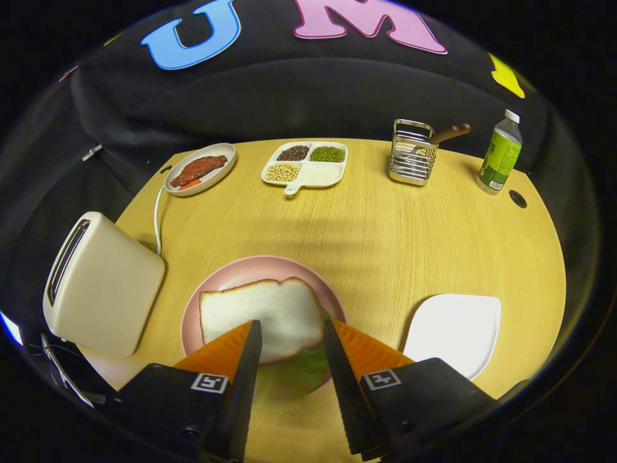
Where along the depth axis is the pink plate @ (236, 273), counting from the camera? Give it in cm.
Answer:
25.4
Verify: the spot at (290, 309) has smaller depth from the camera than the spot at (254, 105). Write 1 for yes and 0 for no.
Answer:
1
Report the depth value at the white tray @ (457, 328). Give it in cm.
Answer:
18.1
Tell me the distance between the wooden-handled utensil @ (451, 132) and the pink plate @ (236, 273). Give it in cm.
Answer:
36.6
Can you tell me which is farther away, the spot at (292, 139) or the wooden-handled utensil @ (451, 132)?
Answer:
spot at (292, 139)
